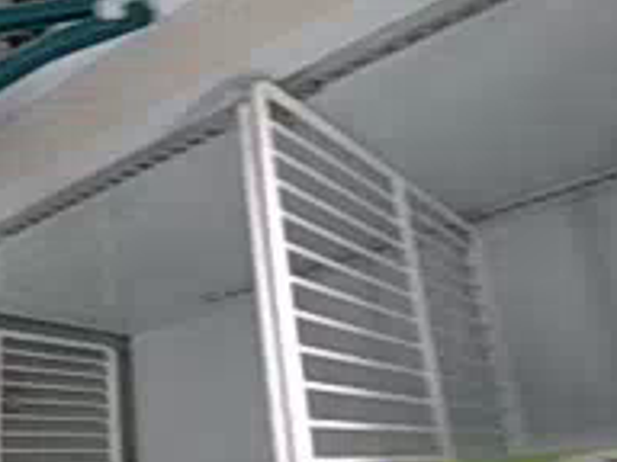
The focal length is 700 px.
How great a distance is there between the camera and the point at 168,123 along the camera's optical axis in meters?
0.398

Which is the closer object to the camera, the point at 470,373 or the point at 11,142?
the point at 11,142

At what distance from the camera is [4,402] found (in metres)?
0.696

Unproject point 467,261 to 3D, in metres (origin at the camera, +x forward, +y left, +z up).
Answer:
(0.621, -0.134, -0.027)

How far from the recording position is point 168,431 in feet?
2.525

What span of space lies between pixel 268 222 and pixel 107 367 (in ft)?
1.842

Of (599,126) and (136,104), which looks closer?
(136,104)

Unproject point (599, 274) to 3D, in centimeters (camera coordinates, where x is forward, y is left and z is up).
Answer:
(58.6, -22.8, -3.5)

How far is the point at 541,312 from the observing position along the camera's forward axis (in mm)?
601

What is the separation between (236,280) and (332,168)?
275mm

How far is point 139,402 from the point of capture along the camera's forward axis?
0.801 m

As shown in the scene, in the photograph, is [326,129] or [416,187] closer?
[326,129]

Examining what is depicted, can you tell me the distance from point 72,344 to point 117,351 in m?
0.061

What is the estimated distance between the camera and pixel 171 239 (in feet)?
1.852

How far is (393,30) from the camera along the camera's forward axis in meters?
0.352

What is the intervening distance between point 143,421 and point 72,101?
510mm

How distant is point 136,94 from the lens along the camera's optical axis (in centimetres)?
37.4

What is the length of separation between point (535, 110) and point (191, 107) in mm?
216

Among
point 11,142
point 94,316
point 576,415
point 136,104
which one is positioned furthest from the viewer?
point 94,316

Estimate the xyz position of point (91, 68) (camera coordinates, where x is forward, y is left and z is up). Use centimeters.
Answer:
(36.6, 11.7, 8.7)

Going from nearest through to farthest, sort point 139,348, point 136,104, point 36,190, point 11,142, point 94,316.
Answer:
point 136,104
point 11,142
point 36,190
point 94,316
point 139,348

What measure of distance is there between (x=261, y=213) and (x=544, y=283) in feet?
1.150

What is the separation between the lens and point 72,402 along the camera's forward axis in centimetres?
76.3
